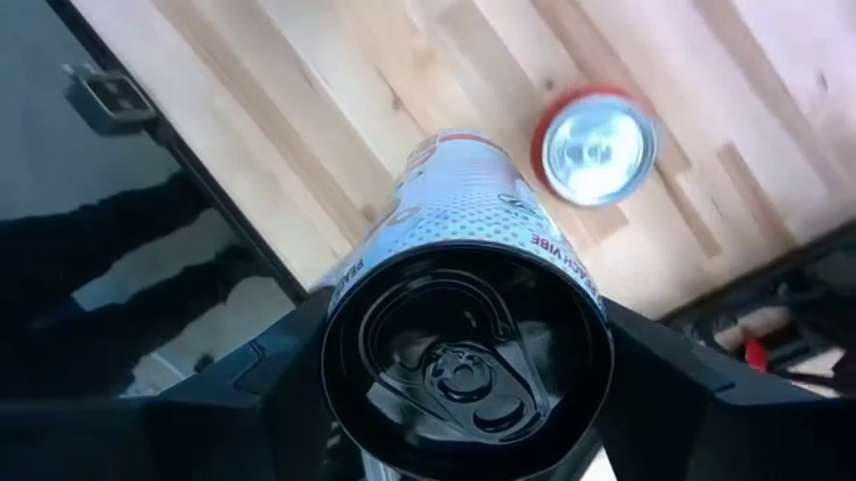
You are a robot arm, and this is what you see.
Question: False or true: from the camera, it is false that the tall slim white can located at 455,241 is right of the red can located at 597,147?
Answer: True.

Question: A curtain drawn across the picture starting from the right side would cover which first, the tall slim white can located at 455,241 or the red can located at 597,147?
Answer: The red can.

